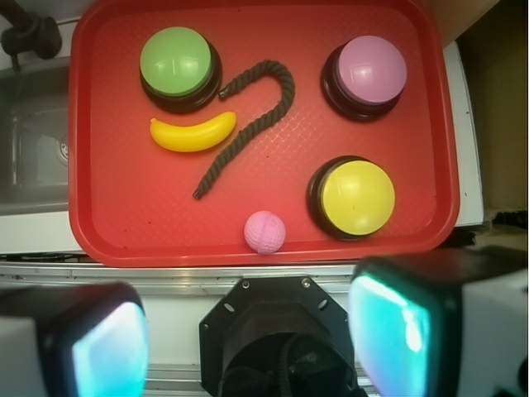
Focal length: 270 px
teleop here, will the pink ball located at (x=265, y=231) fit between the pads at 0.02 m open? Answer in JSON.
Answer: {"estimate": false}
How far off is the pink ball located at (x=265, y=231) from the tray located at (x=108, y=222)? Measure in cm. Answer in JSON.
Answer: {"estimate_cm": 16.8}
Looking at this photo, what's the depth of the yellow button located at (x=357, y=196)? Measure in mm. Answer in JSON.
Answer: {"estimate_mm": 253}
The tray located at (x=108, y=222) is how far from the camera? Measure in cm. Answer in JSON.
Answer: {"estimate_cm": 28.7}
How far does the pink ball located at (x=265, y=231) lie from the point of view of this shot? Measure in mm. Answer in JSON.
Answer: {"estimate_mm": 258}
